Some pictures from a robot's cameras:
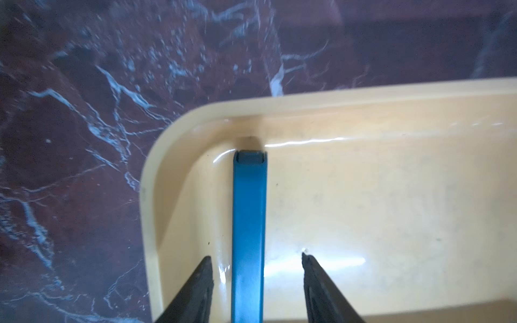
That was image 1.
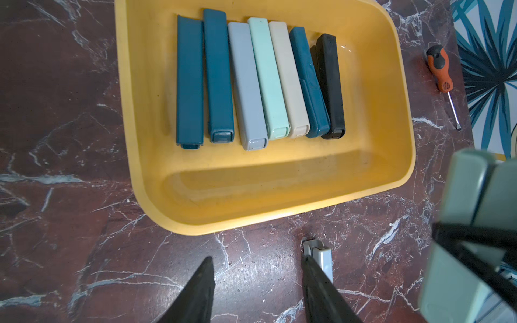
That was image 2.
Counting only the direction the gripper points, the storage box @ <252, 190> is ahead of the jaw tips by 0.133 m.
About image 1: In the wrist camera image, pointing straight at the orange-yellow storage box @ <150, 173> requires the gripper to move up.
